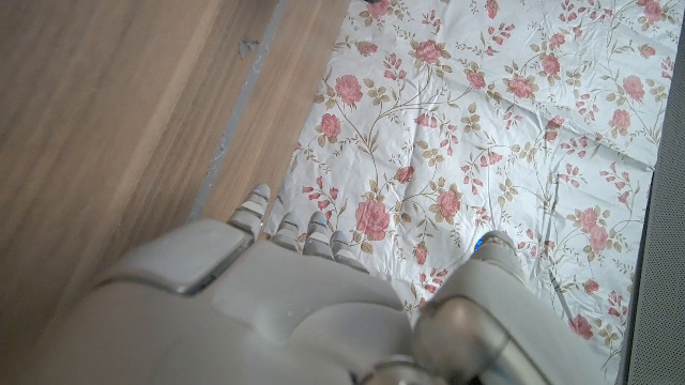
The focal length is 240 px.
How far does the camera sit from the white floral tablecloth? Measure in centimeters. I'd estimate 55.5 centimeters.
